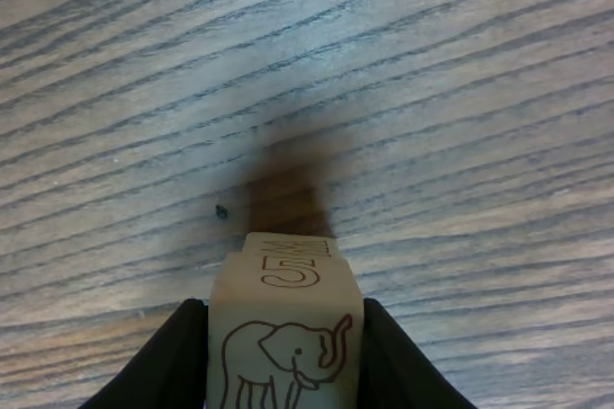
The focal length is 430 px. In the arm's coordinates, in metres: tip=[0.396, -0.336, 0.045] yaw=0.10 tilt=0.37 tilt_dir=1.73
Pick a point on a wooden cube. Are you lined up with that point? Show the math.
Wooden cube: at (287, 308)
Going straight down, the gripper lands at: (265, 324)
Offset right in the picture ≈ 0.005 m
Offset up in the picture ≈ 0.008 m
Picture right, in the arm's axes = (cos(yaw), sin(yaw)) = (cos(0.10), sin(0.10)) = (0.995, 0.100)
Picture up, in the arm's axes = (-sin(yaw), cos(yaw)) = (-0.100, 0.995)
Move = offset right × picture right + offset up × picture up = 0.005 × (0.995, 0.100) + 0.008 × (-0.100, 0.995) = (0.004, 0.008) m
Goal = tip + move = (0.396, -0.336) + (0.004, 0.008) = (0.400, -0.328) m
Distance to move = √(0.004² + 0.008²) = 0.009 m
Lined up (within 0.02 m)? 0.009 < 0.02, so yes
